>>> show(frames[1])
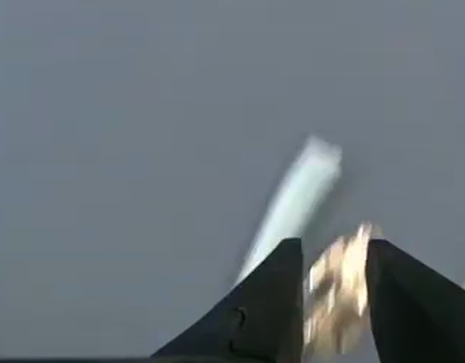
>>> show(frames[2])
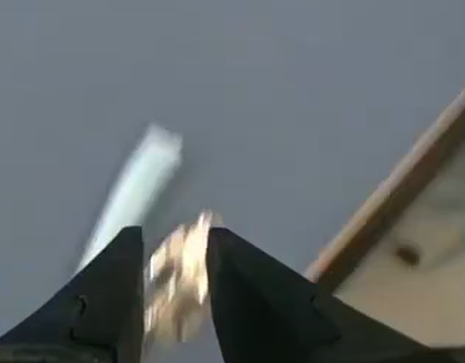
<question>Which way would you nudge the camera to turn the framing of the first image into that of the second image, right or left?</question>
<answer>right</answer>
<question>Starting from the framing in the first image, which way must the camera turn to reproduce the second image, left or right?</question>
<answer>right</answer>
